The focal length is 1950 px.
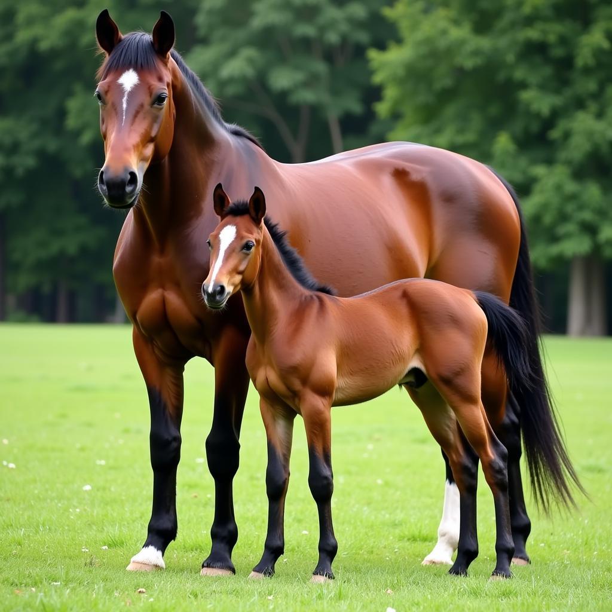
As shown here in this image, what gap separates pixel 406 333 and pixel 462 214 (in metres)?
3.07

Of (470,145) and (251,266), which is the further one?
(470,145)

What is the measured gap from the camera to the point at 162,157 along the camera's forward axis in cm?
1104

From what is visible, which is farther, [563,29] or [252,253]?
[563,29]

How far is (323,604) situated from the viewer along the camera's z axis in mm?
9367

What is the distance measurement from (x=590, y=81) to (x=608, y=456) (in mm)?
40778

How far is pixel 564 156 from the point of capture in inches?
2432

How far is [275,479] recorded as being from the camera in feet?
35.6

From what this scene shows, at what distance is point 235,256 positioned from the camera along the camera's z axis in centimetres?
1030

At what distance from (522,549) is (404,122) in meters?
58.2

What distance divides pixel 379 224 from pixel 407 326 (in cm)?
205

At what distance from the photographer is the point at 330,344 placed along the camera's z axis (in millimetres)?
10906

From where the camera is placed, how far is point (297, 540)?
45.9 feet

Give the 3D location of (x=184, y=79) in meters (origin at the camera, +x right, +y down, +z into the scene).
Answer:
(-0.71, -1.32, 11.37)

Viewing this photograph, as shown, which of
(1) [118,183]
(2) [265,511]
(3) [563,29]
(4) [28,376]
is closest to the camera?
(1) [118,183]

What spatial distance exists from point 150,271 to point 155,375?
75 cm

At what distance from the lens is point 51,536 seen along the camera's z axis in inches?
520

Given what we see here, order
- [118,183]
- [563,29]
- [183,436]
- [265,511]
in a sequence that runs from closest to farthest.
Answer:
[118,183] < [265,511] < [183,436] < [563,29]

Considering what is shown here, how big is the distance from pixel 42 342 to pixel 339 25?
26.8 m

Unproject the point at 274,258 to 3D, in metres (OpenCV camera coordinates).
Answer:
(-0.18, -0.27, 10.98)

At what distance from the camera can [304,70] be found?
78.6 metres

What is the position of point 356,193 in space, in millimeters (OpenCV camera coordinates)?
(350, -777, 13492)
